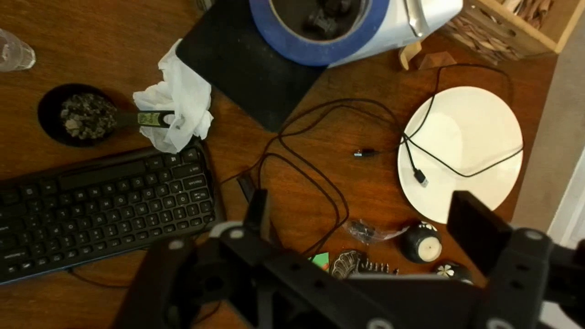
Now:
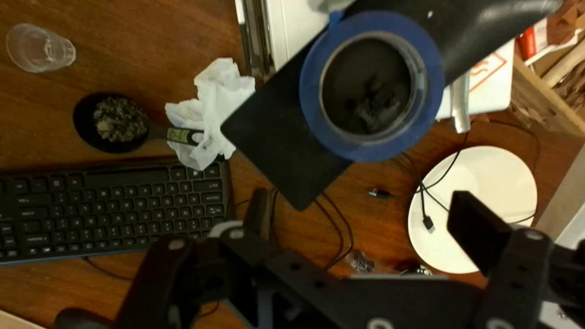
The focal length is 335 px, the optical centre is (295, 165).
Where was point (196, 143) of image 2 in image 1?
[169, 125]
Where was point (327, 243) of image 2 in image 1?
[322, 216]
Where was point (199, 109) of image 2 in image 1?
[167, 91]
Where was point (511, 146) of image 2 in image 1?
[484, 85]
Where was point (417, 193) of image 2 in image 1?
[402, 144]
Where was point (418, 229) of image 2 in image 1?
[412, 185]
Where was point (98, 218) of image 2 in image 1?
[77, 222]
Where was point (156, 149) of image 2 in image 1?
[131, 143]
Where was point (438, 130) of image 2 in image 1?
[410, 81]
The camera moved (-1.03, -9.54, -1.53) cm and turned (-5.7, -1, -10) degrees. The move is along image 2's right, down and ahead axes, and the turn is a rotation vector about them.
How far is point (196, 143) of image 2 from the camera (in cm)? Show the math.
Match in image 1: (169, 125)
Lens distortion: small
Without the rotation = (169, 125) rotated by (5.7, 1, 10) degrees = (185, 70)
Parallax in y = 70 - 143 = -73 px
Pixels from centre = 70 - 165 = -95 px
Depth = (focal length * move down - pixels from centre * move ahead) / parallax = (335 * (-9.54) - (-95) * (-1.53)) / (-73) = (-3195.9 - 145.35) / (-73) = -3341.25 / (-73) = 45.8 cm
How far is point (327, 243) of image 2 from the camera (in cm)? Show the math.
Match in image 1: (322, 216)
Lens distortion: small
Without the rotation = (322, 216) rotated by (5.7, 1, 10) degrees = (321, 187)
Parallax in y = 187 - 243 = -56 px
Pixels from centre = 187 - 165 = 22 px
Depth = (focal length * move down - pixels from centre * move ahead) / parallax = (335 * (-9.54) - 22 * (-1.53)) / (-56) = (-3195.9 - (-33.66)) / (-56) = -3162.24 / (-56) = 56.5 cm
